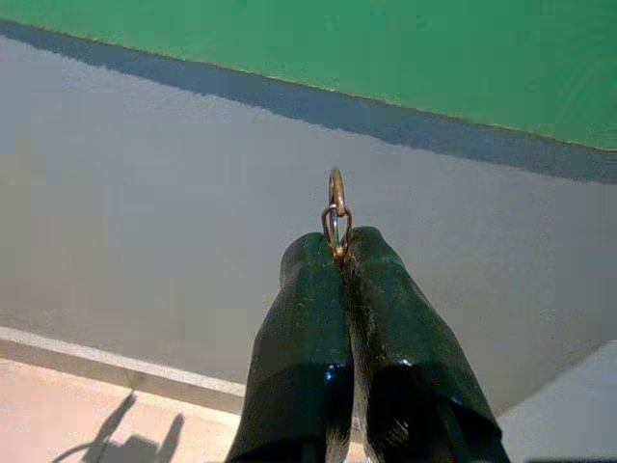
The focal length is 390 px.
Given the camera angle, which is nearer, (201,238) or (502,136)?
(502,136)

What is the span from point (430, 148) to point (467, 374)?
270 mm

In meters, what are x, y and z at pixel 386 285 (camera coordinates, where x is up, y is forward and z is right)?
(-0.011, 0.071, 0.014)

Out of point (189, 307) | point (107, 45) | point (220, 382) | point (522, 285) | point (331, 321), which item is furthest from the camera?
point (220, 382)

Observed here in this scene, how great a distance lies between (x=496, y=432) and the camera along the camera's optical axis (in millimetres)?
60

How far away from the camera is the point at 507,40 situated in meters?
0.246

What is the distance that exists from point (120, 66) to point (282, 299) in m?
0.312

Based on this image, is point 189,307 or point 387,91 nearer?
point 387,91

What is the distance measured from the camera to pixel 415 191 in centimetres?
33.9

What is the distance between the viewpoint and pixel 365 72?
274 mm

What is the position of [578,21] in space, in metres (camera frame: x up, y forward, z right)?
(0.120, 0.234, 0.160)

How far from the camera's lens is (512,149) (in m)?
0.297

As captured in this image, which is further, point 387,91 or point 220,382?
point 220,382

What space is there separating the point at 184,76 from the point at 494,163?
0.820ft

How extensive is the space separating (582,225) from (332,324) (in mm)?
354

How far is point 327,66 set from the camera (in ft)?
0.908

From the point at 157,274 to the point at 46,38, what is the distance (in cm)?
29.0

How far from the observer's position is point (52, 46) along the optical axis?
12.26 inches

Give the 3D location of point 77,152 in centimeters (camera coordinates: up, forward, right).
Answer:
(7.2, 38.6, -22.6)

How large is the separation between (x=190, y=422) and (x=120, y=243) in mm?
445

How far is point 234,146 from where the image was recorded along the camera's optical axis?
342 mm

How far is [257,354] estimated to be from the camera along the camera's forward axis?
0.064 metres

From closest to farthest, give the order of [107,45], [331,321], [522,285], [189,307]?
[331,321], [107,45], [522,285], [189,307]
